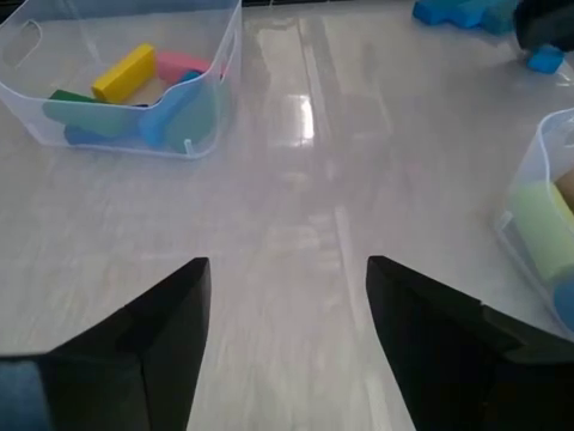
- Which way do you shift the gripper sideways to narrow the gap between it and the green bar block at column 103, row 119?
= left
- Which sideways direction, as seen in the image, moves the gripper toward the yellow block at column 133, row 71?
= left
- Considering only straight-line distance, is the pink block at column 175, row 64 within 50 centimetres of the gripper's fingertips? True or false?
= True.
